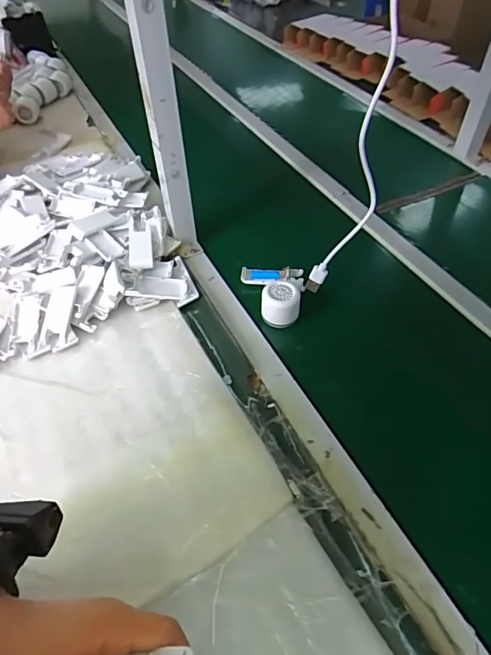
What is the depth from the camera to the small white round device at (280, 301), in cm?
68.2
